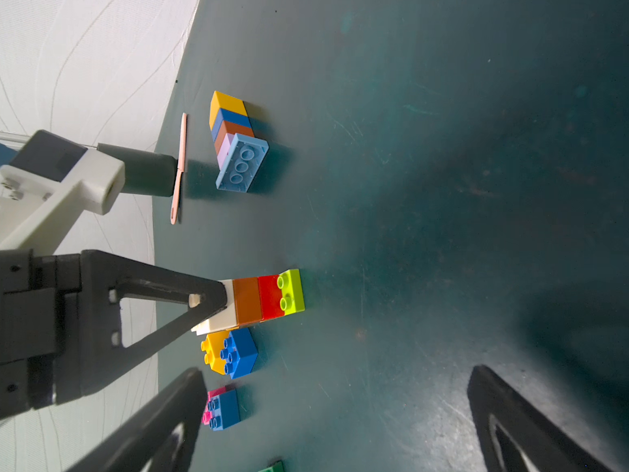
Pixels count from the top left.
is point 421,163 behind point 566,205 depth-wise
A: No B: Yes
B: Yes
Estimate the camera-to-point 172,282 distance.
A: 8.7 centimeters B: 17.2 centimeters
B: 17.2 centimeters
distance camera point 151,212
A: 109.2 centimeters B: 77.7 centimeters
B: 77.7 centimeters
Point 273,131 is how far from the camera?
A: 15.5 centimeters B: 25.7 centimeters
B: 25.7 centimeters
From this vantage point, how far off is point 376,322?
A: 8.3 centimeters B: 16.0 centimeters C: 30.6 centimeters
B: 16.0 centimeters
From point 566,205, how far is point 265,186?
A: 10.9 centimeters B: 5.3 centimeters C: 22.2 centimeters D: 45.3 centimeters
C: 22.2 centimeters
